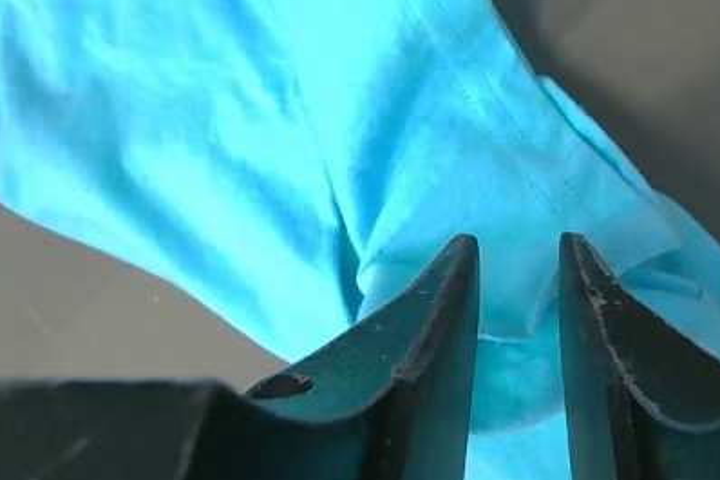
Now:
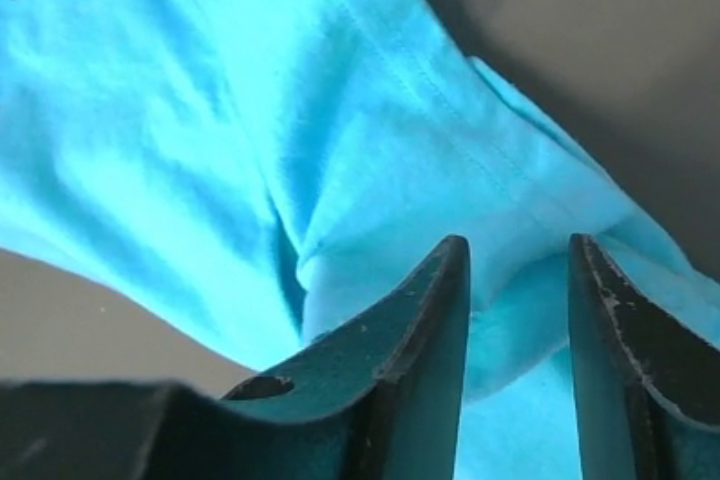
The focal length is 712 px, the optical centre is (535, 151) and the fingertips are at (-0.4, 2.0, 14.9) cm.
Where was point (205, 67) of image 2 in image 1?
[274, 68]
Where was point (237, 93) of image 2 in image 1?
[307, 96]
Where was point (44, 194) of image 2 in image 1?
[110, 185]
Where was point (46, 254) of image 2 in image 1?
[107, 244]
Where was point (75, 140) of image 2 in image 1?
[143, 133]
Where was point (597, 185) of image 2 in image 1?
[653, 213]
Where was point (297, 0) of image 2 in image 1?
[375, 15]
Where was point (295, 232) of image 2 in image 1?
[358, 239]
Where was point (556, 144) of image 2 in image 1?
[616, 173]
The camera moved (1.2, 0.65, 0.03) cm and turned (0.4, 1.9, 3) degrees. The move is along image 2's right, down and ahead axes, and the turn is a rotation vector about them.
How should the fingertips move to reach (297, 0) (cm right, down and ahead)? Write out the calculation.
Match in image 1: (375, 15)
Lens distortion: small
With the camera's turn undone = (375, 15) rotated by (-0.4, -1.9, -3) degrees = (343, 28)
Parallax in x = 343 - 297 = 46 px
Pixels from centre = 343 - 535 = -192 px
Depth = (focal length * move right - pixels from centre * move ahead) / parallax = (712 * 1.2 - (-192) * 0.03) / 46 = (854.4 - (-5.76)) / 46 = 860.16 / 46 = 18.7 cm
Right of the camera = (x - centre x) * depth / focal length = (297 - 535) * 18.7 / 712 = -6.3 cm
Down from the camera = (y - centre y) * depth / focal length = (0 - 151) * 18.7 / 712 = -4.0 cm
Offset = (right, down, depth) - fingertips = (-6.3, -4.0, 18.7) - (-0.4, 2.0, 14.9) = (-5.9, -6.0, 3.8) cm
Between the fingers? no
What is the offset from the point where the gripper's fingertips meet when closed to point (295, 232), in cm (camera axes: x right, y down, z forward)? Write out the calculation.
Match in image 1: (358, 239)
Lens distortion: small
With the camera's turn undone = (358, 239) rotated by (-0.4, -1.9, -3) degrees = (338, 255)
Parallax in x = 338 - 295 = 43 px
Pixels from centre = 338 - 535 = -197 px
Depth = (focal length * move right - pixels from centre * move ahead) / parallax = (712 * 1.2 - (-197) * 0.03) / 43 = (854.4 - (-5.91)) / 43 = 860.31 / 43 = 20.0 cm
Right of the camera = (x - centre x) * depth / focal length = (295 - 535) * 20.0 / 712 = -6.7 cm
Down from the camera = (y - centre y) * depth / focal length = (232 - 151) * 20.0 / 712 = 2.3 cm
Offset = (right, down, depth) - fingertips = (-6.7, 2.3, 20.0) - (-0.4, 2.0, 14.9) = (-6.3, 0.3, 5.1) cm
Between the fingers? no
